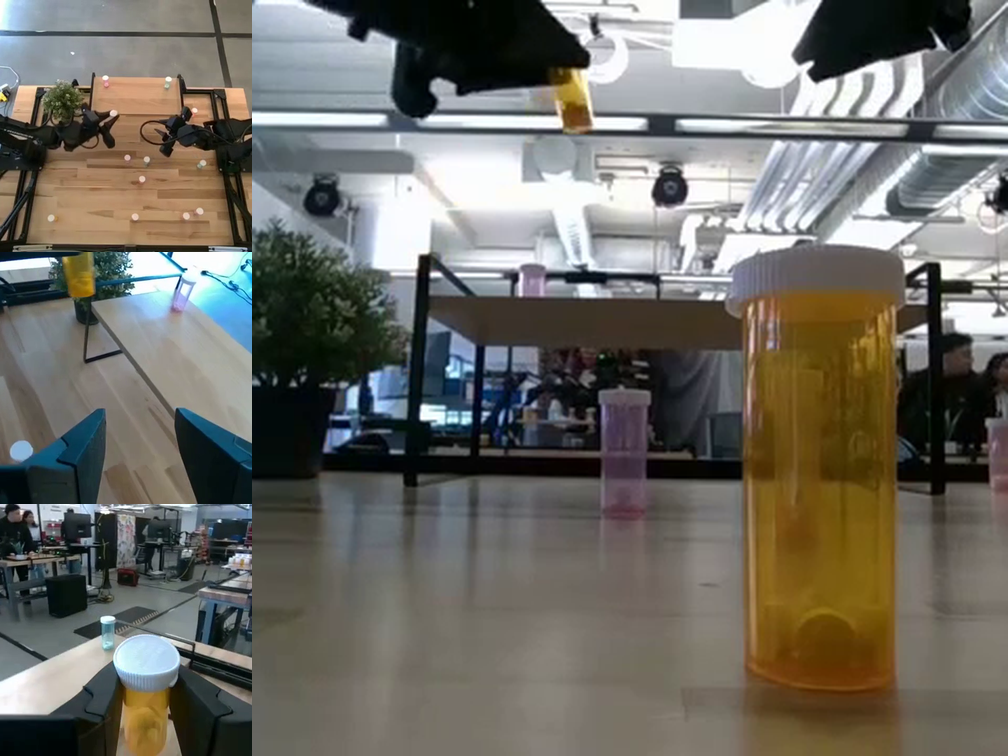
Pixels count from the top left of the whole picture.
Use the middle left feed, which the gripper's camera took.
(1) Please say whether the white-capped bottle near <21, 451> lies to the right of the robot's hand.
Solution: No
(2) Please estimate how far the white-capped bottle near <21, 451> lies ahead of the gripper tips along its pointing axis. Tell me briefly.
Solution: Close to 5.7 inches.
(3) I'd like to know the vertical offset, gripper frame, from my fingers' line to the white-capped bottle near <21, 451>. Answer in a sentence.
Solution: That's 5.4 inches down, gripper frame.
